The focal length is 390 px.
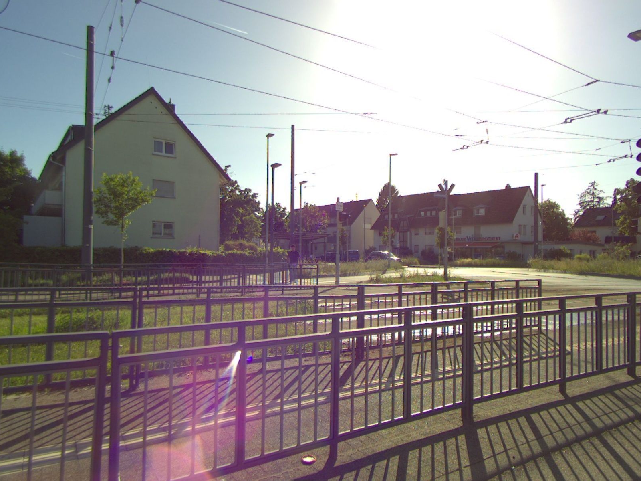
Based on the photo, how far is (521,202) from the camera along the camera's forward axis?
57.3 m

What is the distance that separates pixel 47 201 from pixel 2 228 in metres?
5.62

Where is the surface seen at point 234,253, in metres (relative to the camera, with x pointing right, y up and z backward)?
(-5.37, -0.75, -24.47)

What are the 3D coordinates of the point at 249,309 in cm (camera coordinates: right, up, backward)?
(-156, -146, -859)

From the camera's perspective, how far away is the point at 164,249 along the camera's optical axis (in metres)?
21.9

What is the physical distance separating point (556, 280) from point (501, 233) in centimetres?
3982

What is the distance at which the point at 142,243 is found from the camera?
26.2 m

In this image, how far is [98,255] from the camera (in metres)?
20.1

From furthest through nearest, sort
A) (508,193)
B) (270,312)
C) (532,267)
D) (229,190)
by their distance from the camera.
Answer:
1. (508,193)
2. (229,190)
3. (532,267)
4. (270,312)

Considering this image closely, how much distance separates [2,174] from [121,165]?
48.6 feet

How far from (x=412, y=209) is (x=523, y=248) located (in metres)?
19.2

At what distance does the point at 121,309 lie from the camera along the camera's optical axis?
8.53 meters

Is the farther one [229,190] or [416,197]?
[416,197]

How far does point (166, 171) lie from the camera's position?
27.3 m

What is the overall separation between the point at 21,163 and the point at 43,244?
1664cm

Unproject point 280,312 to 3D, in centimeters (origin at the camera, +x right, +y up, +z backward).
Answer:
(-87, -149, -847)

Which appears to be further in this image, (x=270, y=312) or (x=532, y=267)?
(x=532, y=267)

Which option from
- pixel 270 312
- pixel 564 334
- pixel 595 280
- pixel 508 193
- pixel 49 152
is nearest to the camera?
pixel 564 334

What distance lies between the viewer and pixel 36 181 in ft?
98.8

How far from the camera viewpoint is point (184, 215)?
28135 millimetres

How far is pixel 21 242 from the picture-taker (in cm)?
2218

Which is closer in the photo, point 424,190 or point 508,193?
point 508,193

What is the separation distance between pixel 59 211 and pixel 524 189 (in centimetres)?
5719
